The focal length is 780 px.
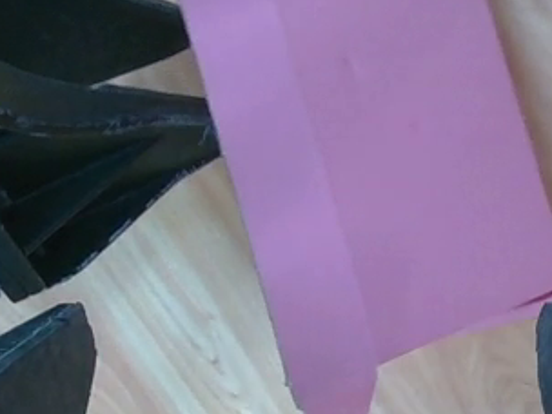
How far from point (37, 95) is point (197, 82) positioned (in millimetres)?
134

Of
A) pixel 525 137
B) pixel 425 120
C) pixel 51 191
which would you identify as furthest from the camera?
pixel 525 137

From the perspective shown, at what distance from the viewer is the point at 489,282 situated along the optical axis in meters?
0.230

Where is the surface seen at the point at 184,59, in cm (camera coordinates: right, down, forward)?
(-3.5, -5.7, 30.5)

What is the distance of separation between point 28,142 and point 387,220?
9.3cm

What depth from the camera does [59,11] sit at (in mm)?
225

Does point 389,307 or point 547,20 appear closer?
point 389,307

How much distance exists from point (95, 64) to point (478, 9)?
0.124 m

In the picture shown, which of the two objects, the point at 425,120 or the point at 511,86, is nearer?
the point at 425,120

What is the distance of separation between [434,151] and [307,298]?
0.218 feet

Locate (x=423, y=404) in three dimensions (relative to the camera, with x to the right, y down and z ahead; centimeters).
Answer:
(5.4, 7.2, 27.9)

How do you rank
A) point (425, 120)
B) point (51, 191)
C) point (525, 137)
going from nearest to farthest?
point (51, 191) → point (425, 120) → point (525, 137)

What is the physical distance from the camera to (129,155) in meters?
0.212

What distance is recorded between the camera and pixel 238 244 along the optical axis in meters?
0.303

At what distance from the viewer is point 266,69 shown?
0.641 feet

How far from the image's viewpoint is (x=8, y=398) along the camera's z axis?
10.9 cm

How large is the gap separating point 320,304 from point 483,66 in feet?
0.349

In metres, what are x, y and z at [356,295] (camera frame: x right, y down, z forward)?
(0.021, 0.022, 0.194)

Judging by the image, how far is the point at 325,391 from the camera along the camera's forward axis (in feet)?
0.612

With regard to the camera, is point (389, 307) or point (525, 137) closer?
point (389, 307)

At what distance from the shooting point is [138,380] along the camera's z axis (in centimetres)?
32.3

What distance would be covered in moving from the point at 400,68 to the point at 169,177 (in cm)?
7.5

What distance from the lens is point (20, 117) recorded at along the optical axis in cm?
16.5
